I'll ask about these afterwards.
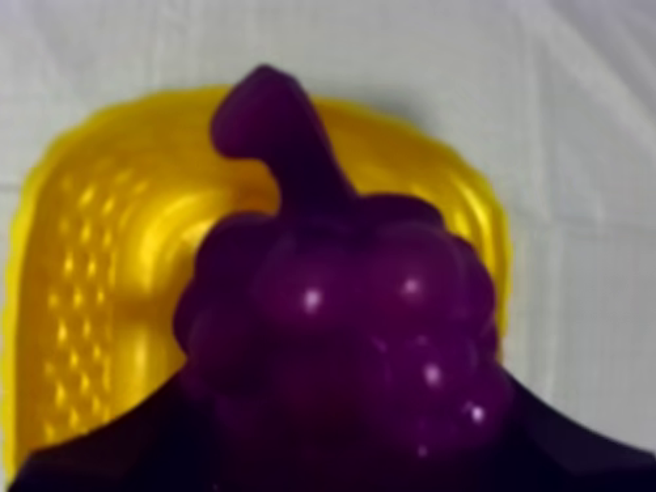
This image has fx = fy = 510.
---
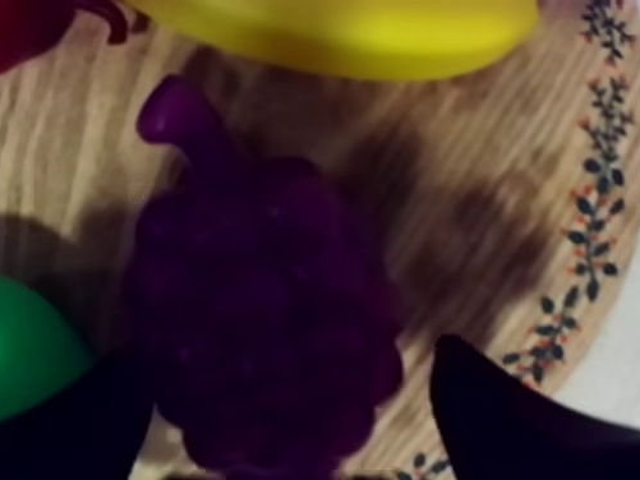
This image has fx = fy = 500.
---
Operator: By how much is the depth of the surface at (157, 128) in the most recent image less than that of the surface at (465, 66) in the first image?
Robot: 19.1 cm.
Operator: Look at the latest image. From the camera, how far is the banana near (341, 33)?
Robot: Approximately 9.5 cm.
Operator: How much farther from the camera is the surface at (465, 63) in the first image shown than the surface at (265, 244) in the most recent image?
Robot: 18.5 cm.
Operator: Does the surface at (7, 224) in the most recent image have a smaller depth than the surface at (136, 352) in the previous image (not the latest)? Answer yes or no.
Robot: Yes.
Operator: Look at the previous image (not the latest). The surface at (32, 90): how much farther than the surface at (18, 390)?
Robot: Approximately 10.0 cm.
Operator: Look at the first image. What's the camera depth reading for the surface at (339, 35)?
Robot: Approximately 27.3 cm.
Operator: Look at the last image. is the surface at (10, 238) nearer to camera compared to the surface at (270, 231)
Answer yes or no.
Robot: No.
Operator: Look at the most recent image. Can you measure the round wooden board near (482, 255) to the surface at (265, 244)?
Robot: Approximately 8.0 cm.
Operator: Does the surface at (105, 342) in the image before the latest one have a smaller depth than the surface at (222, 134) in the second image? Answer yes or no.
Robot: No.
